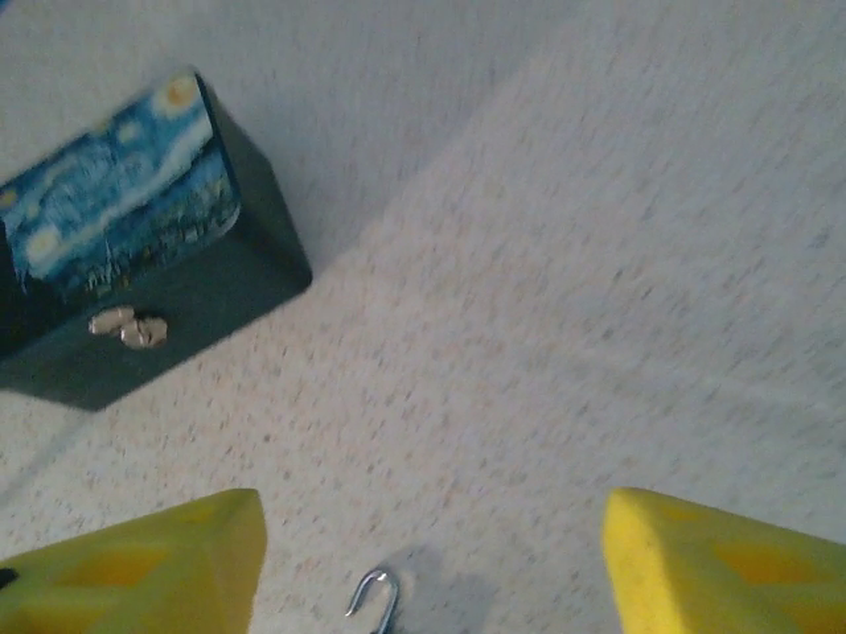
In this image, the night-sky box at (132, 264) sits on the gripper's left.
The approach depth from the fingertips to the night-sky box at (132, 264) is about 16.4 cm.
